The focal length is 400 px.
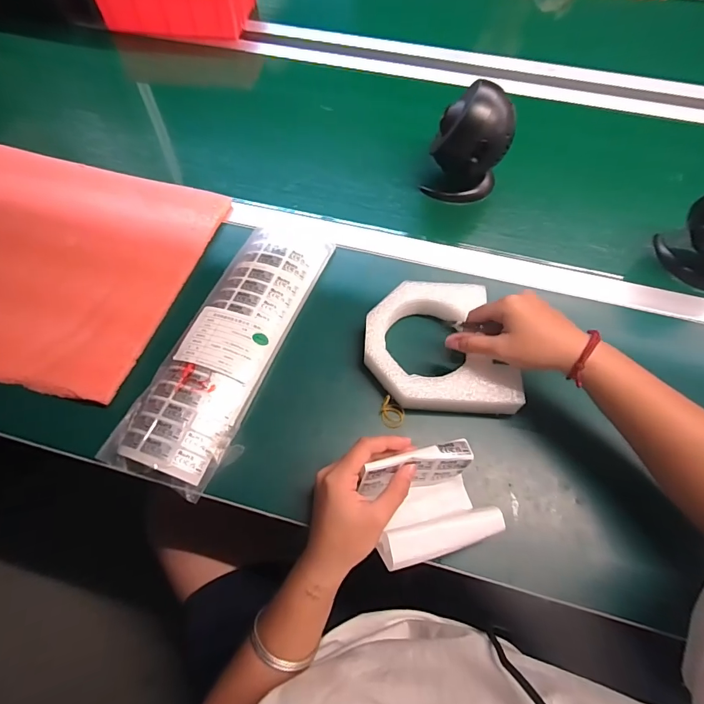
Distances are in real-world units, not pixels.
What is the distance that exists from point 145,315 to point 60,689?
1378 millimetres

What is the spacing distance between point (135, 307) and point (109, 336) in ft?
0.15

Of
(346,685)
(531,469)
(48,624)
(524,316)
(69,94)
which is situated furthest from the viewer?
(48,624)

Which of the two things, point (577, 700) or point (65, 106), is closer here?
point (577, 700)

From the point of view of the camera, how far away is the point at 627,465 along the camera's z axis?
1.345 ft

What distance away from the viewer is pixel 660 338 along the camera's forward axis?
0.57 m

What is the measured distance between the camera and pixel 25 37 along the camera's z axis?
3.099ft

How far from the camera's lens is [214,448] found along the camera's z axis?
40.4 centimetres

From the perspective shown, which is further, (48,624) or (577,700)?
(48,624)

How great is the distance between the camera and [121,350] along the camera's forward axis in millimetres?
451

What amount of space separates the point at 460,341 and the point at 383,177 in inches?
12.77

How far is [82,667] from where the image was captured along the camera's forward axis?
3.974 ft

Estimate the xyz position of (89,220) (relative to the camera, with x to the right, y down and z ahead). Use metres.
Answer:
(-0.350, -0.176, 0.532)

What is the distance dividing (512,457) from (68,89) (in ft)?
4.53

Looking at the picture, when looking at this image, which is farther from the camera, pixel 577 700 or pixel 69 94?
pixel 69 94

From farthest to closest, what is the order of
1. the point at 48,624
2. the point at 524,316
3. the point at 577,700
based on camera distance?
the point at 48,624, the point at 524,316, the point at 577,700

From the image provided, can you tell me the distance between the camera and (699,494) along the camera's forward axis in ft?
1.10

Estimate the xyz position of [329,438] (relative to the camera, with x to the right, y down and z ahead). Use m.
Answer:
(-0.024, 0.093, 0.436)

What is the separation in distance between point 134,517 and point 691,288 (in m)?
1.56

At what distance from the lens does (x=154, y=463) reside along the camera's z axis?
0.38m

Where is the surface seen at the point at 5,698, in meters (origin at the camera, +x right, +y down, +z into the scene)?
(-0.948, 0.947, 1.095)

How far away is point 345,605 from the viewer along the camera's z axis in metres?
0.57

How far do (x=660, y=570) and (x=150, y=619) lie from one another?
4.859ft
